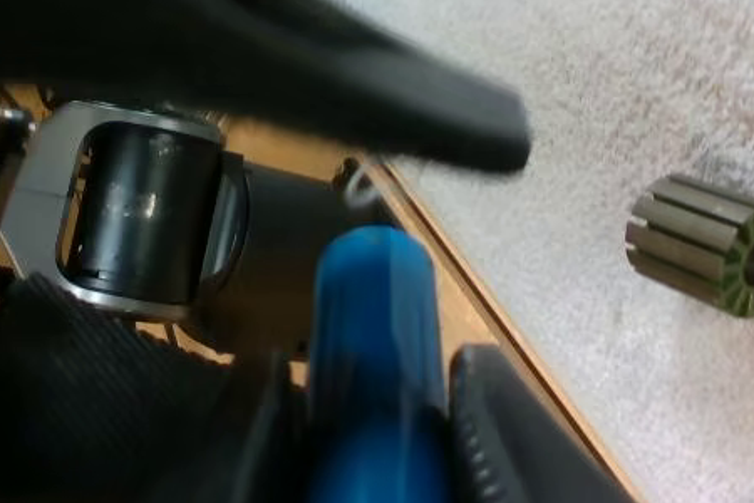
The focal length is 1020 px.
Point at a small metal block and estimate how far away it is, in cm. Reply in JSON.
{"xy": [721, 245], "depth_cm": 33.1}
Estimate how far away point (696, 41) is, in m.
0.403
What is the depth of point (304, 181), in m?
0.522
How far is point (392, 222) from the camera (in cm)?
52.1
